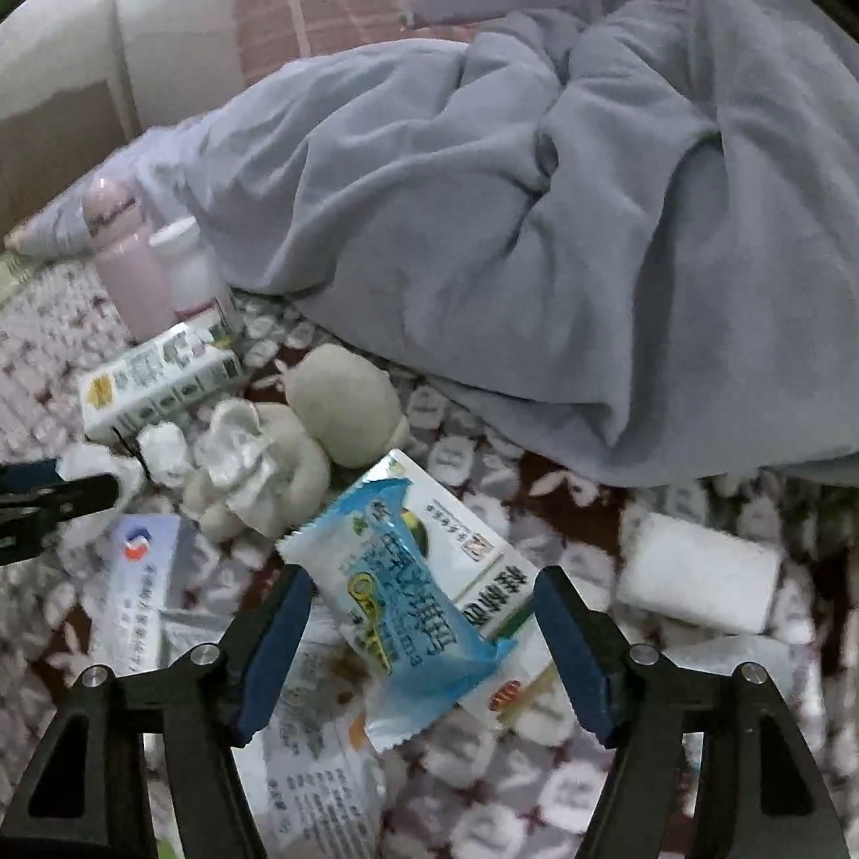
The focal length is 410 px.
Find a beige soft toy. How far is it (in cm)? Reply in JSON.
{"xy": [344, 403], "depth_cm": 17.7}
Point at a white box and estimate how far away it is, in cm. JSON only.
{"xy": [698, 582], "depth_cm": 10.2}
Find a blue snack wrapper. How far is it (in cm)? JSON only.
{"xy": [404, 595], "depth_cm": 10.5}
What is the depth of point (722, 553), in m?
0.102
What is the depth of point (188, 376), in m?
0.229
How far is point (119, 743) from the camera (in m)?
0.049
